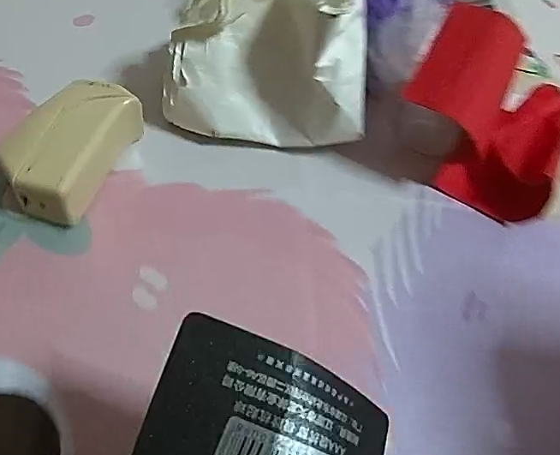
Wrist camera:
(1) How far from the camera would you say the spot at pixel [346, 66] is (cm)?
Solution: Roughly 19.9 centimetres.
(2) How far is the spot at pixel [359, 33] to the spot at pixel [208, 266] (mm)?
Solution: Roughly 108 millimetres.
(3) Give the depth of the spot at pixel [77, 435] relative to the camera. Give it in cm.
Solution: Roughly 15.4 centimetres.
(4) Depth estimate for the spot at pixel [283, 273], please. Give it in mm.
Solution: Roughly 200 millimetres.
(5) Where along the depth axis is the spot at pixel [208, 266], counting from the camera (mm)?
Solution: Roughly 197 millimetres.
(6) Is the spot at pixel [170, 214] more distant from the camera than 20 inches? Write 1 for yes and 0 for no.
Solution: 0
